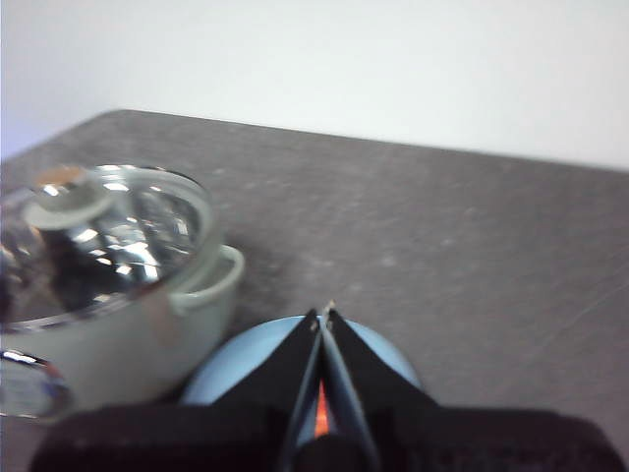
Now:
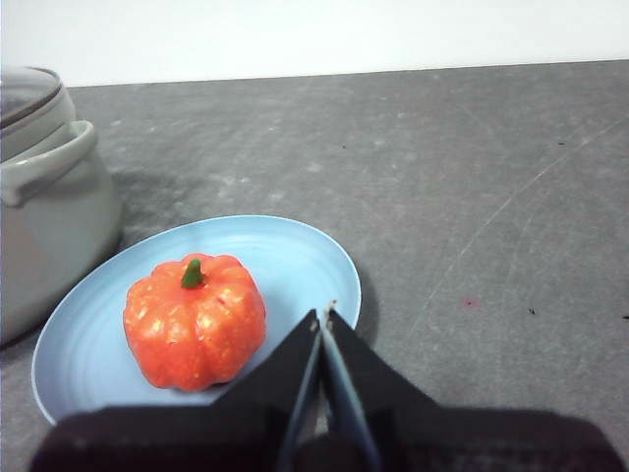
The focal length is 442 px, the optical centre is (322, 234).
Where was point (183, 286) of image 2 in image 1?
hidden
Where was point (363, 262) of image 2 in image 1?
[423, 376]
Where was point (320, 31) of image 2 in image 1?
[406, 107]
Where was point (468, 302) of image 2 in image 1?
hidden
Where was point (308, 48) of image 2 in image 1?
[392, 118]
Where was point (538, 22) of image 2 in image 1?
[612, 131]
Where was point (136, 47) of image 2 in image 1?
[239, 93]
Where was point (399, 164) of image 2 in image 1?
[462, 273]
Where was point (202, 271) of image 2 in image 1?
hidden
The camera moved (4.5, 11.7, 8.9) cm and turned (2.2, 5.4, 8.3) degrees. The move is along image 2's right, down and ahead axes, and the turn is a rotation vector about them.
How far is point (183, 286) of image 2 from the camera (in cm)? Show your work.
Match in image 1: hidden, so can't triangulate
Depth: about 24.5 cm
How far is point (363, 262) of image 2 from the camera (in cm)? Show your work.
Match in image 1: (423, 376)
Lens distortion: small
With the camera's turn undone = (423, 376) rotated by (-2.2, -5.4, -8.3) degrees = (401, 379)
Disparity in y = 379 - 262 = 117 px
Pixels from centre = 379 - 234 = 145 px
Depth = (focal length * move down - pixels from centre * move ahead) / disparity = (442 * 11.7 - 145 * 8.9) / 117 = (5171.4 - 1290.5) / 117 = 3880.9 / 117 = 33.2 cm
